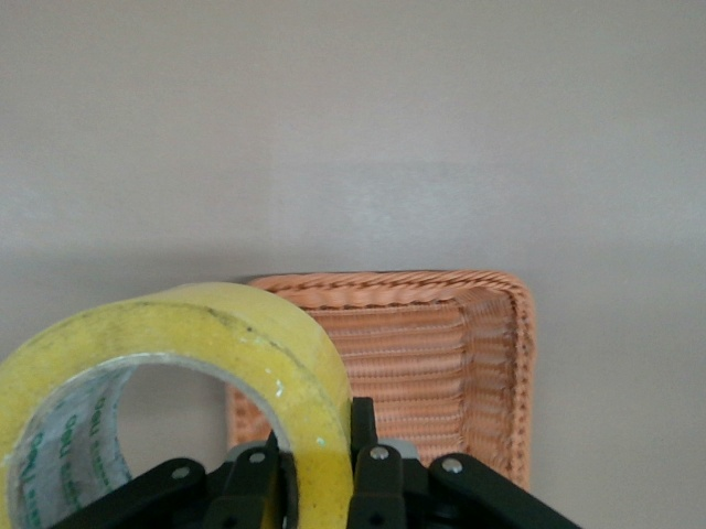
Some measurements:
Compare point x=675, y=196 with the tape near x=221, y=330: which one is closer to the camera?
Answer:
tape near x=221, y=330
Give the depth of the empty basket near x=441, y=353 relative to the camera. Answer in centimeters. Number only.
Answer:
39.1
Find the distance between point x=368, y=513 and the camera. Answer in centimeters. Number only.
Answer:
8.7
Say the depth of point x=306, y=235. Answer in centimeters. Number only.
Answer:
37.3
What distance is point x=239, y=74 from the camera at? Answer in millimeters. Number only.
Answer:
356
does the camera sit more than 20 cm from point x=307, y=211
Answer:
yep
